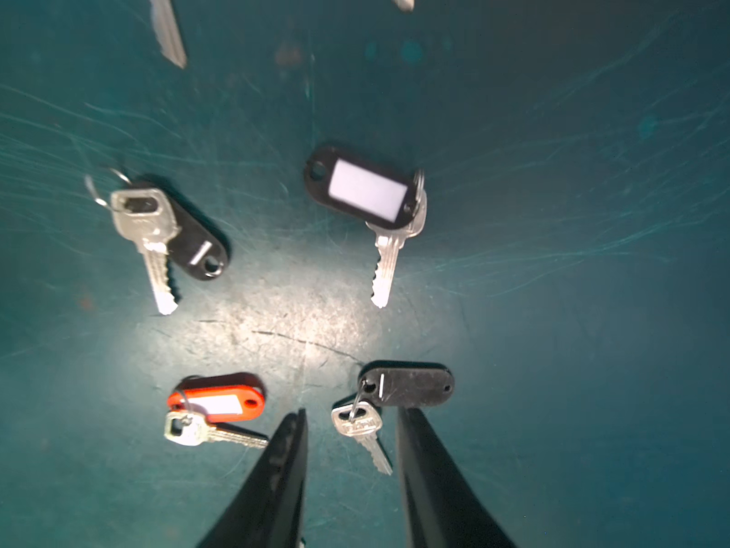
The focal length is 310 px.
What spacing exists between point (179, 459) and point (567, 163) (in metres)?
0.234

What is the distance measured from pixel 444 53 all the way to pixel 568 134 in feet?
0.195

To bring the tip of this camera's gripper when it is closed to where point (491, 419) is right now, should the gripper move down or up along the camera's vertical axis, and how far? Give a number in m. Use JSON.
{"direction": "down", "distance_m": 0.025}

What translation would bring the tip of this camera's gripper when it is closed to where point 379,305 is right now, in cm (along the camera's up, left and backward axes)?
(3.5, -1.2, -5.0)

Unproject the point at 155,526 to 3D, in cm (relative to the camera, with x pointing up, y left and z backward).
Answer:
(-14.1, 12.6, -17.8)

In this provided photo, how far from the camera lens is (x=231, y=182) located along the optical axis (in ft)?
0.403

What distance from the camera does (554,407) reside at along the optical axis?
17.4 centimetres

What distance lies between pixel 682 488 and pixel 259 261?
278 millimetres

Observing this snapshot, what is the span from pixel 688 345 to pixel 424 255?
14.6 cm

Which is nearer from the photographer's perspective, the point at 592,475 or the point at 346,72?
the point at 346,72

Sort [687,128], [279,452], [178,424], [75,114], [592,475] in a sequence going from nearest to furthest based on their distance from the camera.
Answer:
[279,452] < [75,114] < [687,128] < [178,424] < [592,475]

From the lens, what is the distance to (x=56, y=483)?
0.532 feet

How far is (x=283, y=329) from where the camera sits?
145mm

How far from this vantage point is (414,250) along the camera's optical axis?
13.9 centimetres

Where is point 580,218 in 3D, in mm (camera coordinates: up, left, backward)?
(23, -94, -141)

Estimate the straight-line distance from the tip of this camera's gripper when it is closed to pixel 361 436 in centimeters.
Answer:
7.9

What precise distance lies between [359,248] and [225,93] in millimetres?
78

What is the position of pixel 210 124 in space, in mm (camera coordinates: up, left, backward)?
(55, 61, -115)

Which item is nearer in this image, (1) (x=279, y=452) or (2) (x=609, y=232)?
(1) (x=279, y=452)

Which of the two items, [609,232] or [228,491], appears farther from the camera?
[228,491]

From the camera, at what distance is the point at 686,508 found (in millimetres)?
207

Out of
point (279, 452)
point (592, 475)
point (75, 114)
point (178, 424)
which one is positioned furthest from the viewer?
point (592, 475)

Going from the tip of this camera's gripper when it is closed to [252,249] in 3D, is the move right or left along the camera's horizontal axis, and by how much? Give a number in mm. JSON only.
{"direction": "left", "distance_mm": 44}

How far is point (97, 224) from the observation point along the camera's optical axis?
122 millimetres

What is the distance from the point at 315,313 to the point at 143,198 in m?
0.084

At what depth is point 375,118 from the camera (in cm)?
12.1

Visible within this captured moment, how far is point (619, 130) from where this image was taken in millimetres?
131
